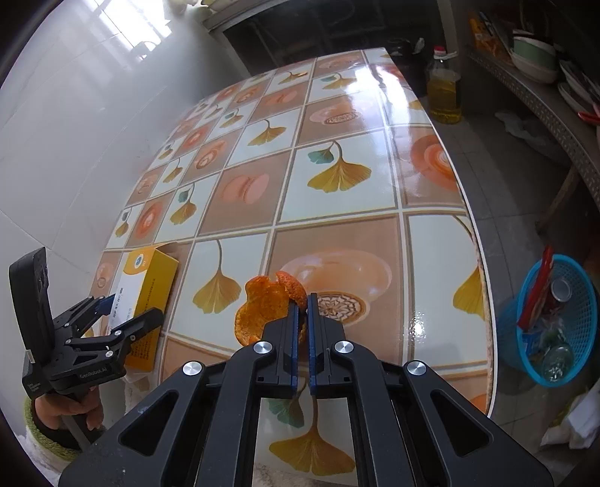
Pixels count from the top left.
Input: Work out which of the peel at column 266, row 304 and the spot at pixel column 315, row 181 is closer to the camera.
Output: peel at column 266, row 304
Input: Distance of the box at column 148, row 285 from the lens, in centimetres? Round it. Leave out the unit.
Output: 18
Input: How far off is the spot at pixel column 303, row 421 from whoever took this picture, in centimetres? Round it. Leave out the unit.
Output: 11
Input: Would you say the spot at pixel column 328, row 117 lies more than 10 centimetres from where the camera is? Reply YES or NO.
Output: YES
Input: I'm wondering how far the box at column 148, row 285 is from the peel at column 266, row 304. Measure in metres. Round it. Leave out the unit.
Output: 0.14
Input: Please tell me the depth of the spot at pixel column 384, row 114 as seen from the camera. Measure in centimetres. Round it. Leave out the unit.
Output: 20
